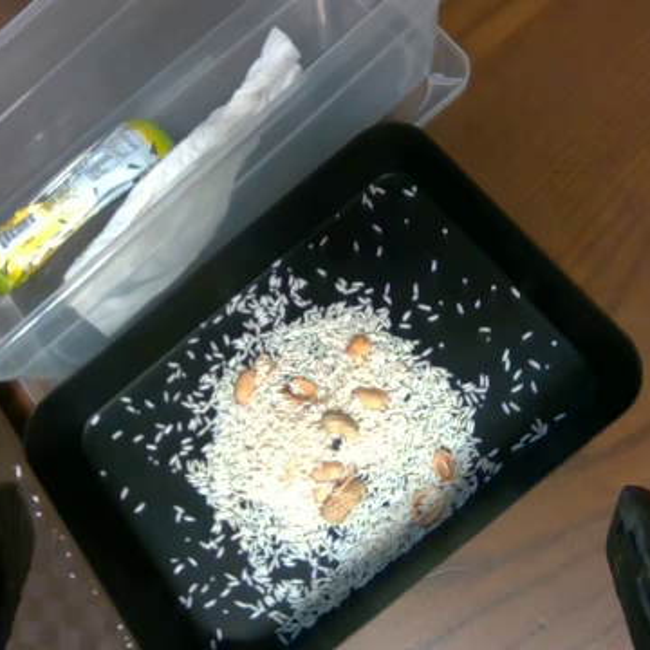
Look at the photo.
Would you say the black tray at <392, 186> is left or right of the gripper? Right, no doubt.
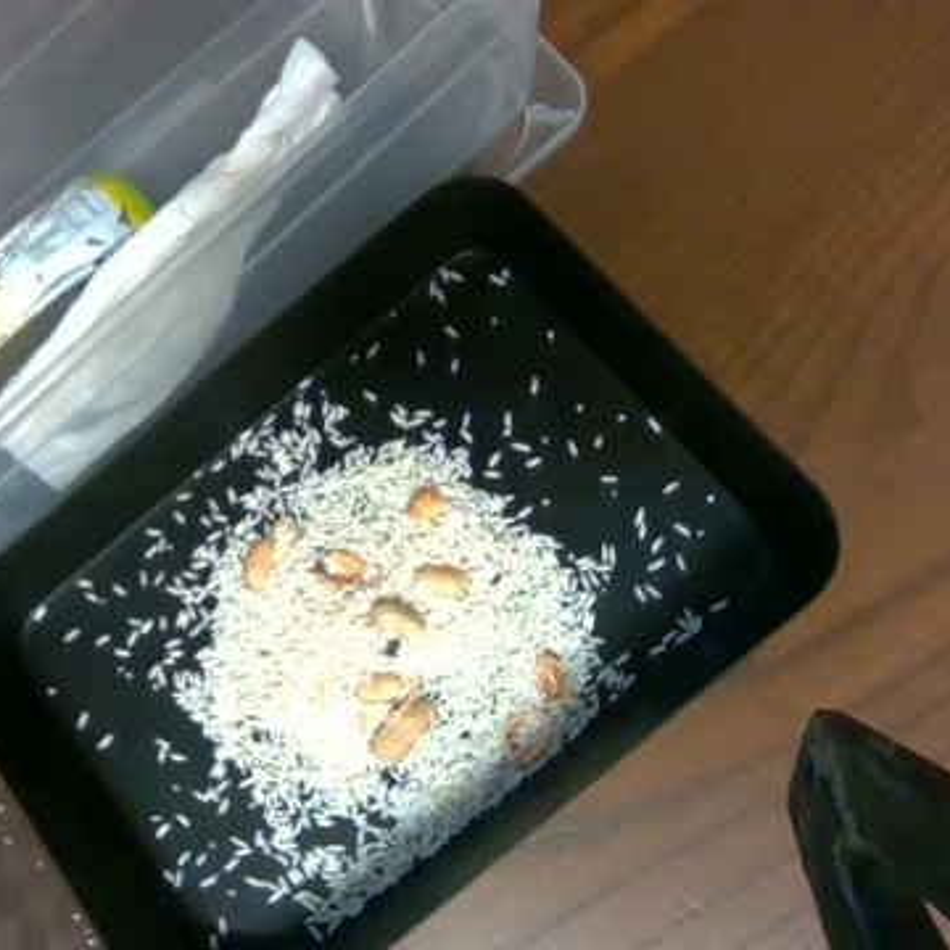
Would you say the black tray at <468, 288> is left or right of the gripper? Right, no doubt.
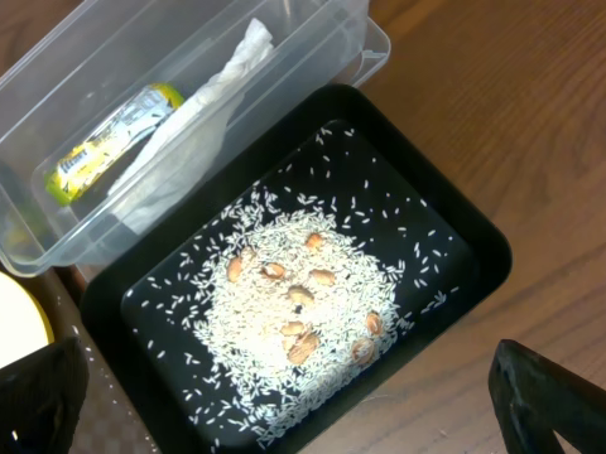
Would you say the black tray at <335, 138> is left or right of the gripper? Right, no doubt.
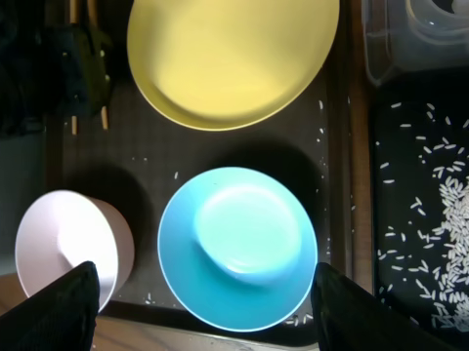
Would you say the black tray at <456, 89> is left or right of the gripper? Right, no doubt.
